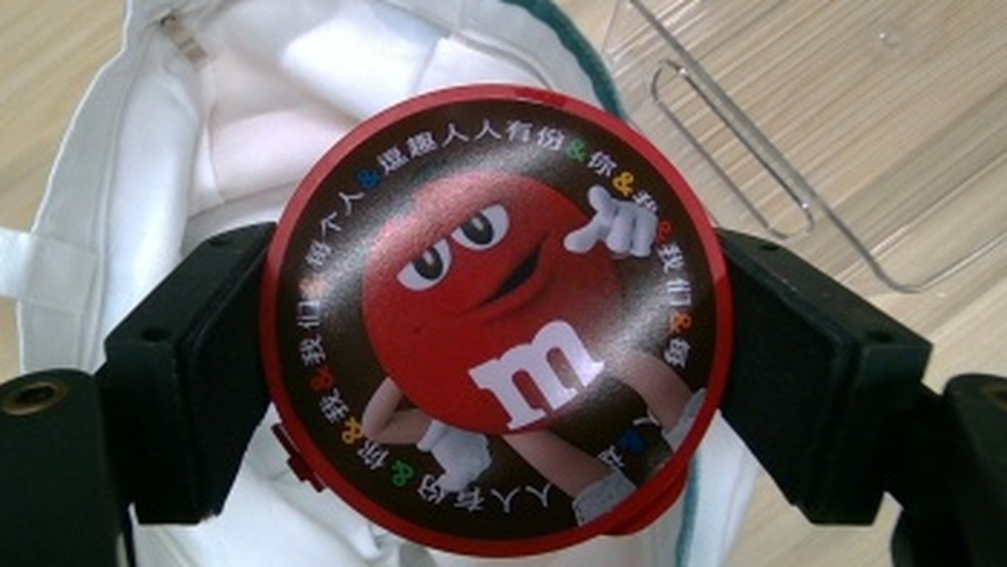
### width of the round red-rimmed candy tin in millimetres? A rough figure will do.
That'd be about 66 millimetres.

### What's the camera's distance to the round red-rimmed candy tin in millimetres? A rough figure will do.
Estimated at 88 millimetres.

